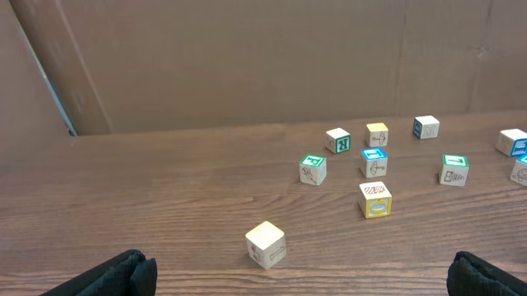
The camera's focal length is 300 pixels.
Question: From the camera's view, does putting your hand on the left side of the blue-and-white cube at column 374, row 157 and pushing move the blue-and-white cube at column 374, row 157 toward the green-faced cube at column 455, row 162?
[A] yes [B] no
Answer: [A]

Question: Suppose the frame were flipped horizontally; would the blue-and-white cube at column 374, row 157 then be rightward of the cream cube at column 265, row 238?
[A] yes [B] no
Answer: [B]

Question: Which way do you tap the green-faced cube at column 455, row 162, left or right in this view, to close the gap between it and the cream cube at column 265, row 238?
[A] left [B] right
Answer: [A]

